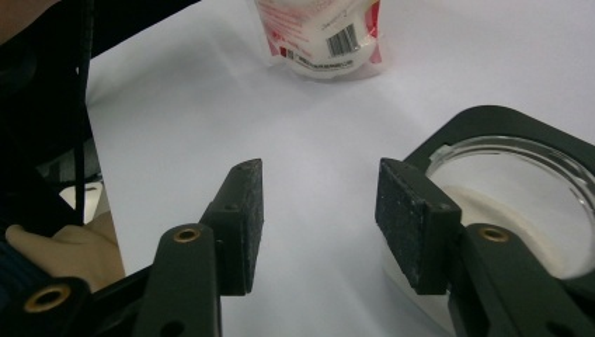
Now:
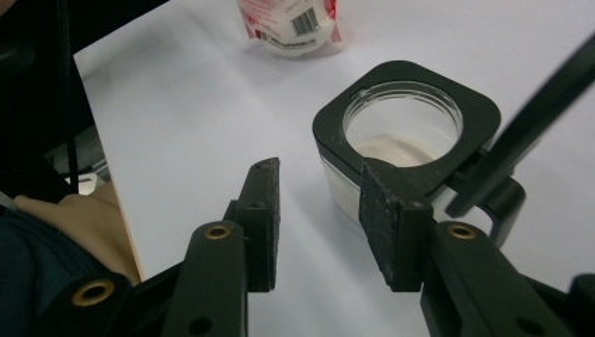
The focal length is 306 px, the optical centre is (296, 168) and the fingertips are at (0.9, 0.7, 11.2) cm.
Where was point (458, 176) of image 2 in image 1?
out of view
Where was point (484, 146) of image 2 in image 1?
out of view
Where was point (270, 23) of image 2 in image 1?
[299, 40]
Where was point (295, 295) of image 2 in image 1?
out of view
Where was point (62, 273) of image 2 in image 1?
out of view
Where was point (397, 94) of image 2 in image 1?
[489, 151]
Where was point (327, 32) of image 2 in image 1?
[367, 53]
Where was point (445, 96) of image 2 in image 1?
[568, 160]
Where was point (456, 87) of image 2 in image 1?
[589, 150]
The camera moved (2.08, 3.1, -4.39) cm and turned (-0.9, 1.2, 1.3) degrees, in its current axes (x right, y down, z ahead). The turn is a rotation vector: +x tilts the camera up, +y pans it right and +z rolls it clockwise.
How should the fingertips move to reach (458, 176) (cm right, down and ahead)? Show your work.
Match in image 1: out of view, so can't triangulate
Estimated depth ~ 13.1 cm
Right of the camera = (x - centre x) * depth / focal length = (458 - 296) * 13.1 / 306 = 6.9 cm
Down from the camera = (y - centre y) * depth / focal length = (176 - 168) * 13.1 / 306 = 0.3 cm
From the fingertips = (right, down, depth) - fingertips = (6.9, 0.3, 13.1) - (0.9, 0.7, 11.2) = (6.0, -0.4, 1.9) cm
If I closed now, would that point be between the fingertips? no
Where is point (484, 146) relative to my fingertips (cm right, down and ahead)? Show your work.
Match in image 1: out of view, so can't triangulate
Estimated depth ~ 13.6 cm
Right of the camera = (x - centre x) * depth / focal length = (484 - 296) * 13.6 / 306 = 8.4 cm
Down from the camera = (y - centre y) * depth / focal length = (146 - 168) * 13.6 / 306 = -1.0 cm
From the fingertips = (right, down, depth) - fingertips = (8.4, -1.0, 13.6) - (0.9, 0.7, 11.2) = (7.5, -1.7, 2.4) cm
If I closed now, would that point be between the fingertips? no
